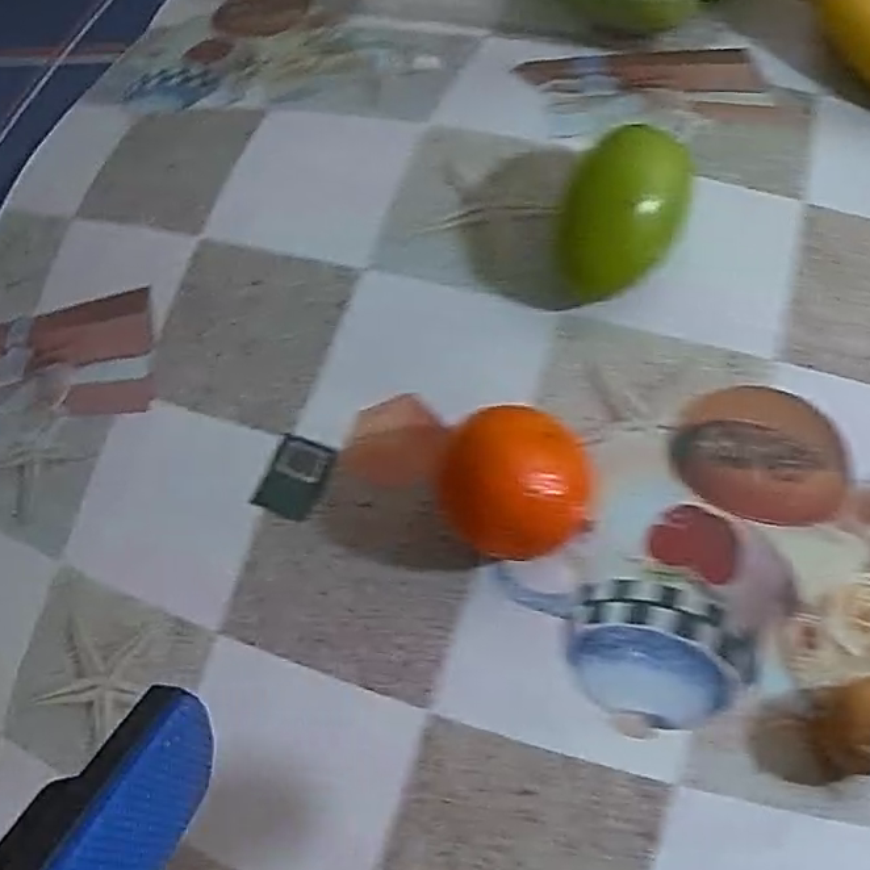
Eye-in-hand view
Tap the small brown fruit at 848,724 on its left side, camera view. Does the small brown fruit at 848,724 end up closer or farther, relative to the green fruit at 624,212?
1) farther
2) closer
1
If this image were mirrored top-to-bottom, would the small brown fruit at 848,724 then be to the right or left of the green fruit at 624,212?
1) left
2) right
2
